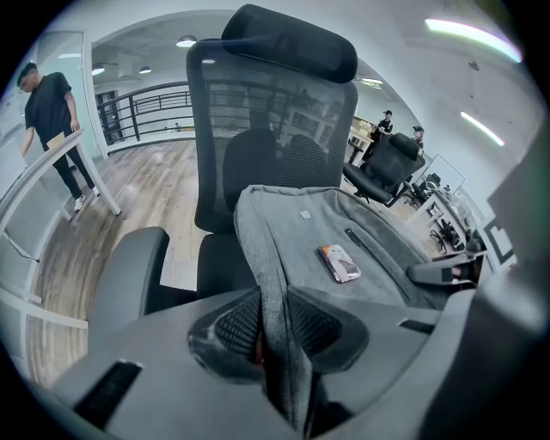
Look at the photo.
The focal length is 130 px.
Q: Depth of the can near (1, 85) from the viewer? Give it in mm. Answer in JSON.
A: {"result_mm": null}
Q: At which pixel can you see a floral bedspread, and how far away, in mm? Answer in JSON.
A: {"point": null, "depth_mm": null}
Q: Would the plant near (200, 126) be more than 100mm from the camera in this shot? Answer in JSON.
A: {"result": null}
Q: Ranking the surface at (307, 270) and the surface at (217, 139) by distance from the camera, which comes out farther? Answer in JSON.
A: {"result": "surface at (217, 139)"}
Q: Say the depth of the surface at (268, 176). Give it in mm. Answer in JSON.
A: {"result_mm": 339}
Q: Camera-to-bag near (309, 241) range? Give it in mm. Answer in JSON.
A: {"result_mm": 193}
